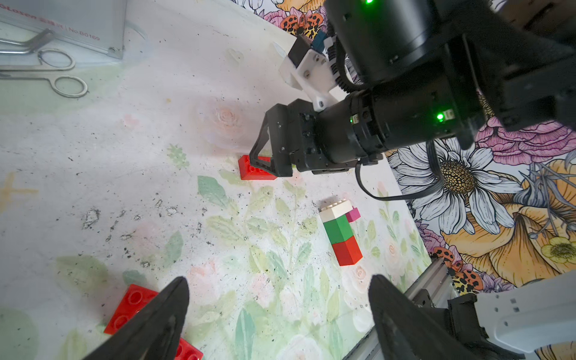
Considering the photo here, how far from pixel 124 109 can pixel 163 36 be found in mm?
154

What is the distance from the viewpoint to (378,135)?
166 millimetres

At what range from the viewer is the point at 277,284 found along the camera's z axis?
282mm

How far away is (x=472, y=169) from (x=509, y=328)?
42.7 centimetres

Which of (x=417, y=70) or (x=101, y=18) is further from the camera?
(x=101, y=18)

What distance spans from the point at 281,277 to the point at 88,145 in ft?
0.900

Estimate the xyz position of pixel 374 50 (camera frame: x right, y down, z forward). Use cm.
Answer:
(5.8, -7.2, 12.6)

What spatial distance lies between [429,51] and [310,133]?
10.2 centimetres

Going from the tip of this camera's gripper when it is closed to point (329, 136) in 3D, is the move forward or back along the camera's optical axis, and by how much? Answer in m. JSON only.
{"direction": "forward", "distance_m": 0.098}

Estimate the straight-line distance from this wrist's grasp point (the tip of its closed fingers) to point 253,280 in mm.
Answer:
190

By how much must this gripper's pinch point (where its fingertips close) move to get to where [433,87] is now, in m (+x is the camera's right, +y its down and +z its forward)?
(0.099, -0.104, 0.037)

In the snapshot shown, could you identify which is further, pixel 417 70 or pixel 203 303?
pixel 203 303

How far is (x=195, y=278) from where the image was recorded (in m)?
0.227

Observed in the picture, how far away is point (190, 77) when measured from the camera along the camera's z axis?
32.9 centimetres

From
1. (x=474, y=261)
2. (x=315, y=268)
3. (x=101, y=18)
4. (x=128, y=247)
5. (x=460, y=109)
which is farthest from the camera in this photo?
(x=474, y=261)

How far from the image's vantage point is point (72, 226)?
0.606 feet

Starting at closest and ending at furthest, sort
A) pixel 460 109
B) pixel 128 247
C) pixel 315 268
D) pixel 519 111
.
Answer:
pixel 519 111
pixel 460 109
pixel 128 247
pixel 315 268

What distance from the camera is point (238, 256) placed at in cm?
26.4

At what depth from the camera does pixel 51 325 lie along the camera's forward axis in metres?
0.158

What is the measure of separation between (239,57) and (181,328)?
0.445 m

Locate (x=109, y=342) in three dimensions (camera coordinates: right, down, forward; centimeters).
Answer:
(-5.1, 4.7, 6.0)

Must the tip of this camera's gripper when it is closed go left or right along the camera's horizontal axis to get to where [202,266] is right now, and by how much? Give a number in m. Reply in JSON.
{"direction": "left", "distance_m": 0.093}

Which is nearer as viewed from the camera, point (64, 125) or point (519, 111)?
point (519, 111)

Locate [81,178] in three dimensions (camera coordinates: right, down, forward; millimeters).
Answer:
(-199, 4, 201)

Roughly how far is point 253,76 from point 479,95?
37.7 cm

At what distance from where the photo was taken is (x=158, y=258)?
0.213m

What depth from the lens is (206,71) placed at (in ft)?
1.161
